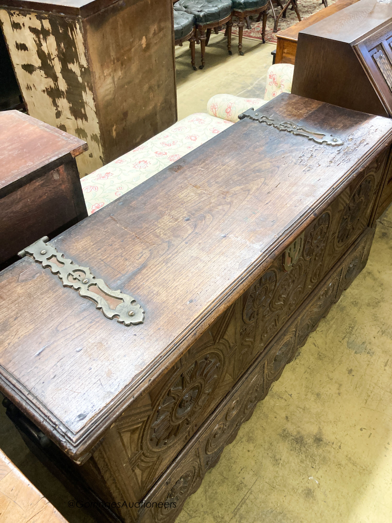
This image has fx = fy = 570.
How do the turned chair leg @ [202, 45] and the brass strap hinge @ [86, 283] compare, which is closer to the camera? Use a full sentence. From the camera's viewpoint, the closer of the turned chair leg @ [202, 45] and the brass strap hinge @ [86, 283] is the brass strap hinge.
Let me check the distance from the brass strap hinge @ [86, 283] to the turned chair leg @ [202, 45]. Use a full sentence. As the crow flies, the brass strap hinge @ [86, 283] to the turned chair leg @ [202, 45] is 3.32 metres.
